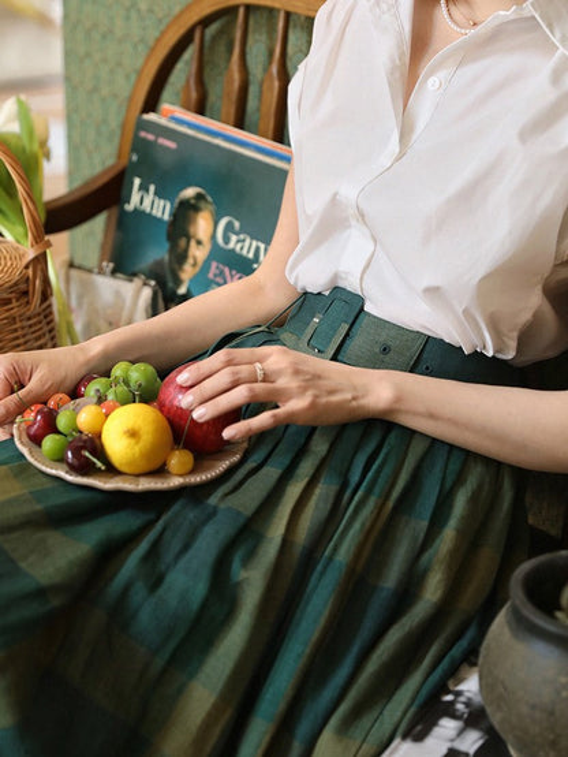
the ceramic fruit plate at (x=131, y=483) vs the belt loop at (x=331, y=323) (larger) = The ceramic fruit plate
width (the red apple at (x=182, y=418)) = 0.3ft
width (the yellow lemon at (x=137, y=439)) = 0.2ft
